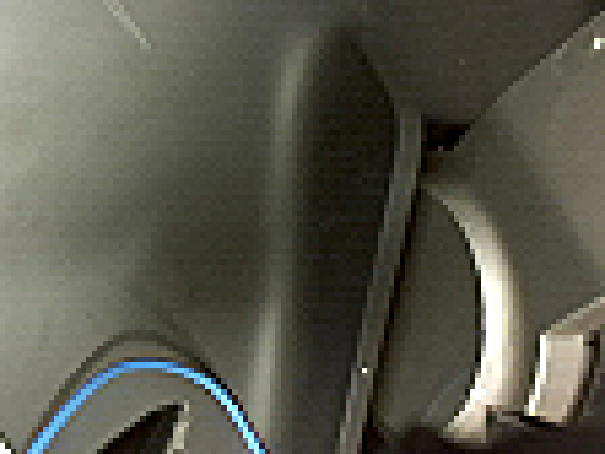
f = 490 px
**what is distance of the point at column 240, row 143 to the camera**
20 cm

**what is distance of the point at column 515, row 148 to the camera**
16 cm

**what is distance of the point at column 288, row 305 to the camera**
21 cm

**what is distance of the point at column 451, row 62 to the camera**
27 cm

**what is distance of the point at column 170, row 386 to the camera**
20 cm

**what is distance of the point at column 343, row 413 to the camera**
20 cm

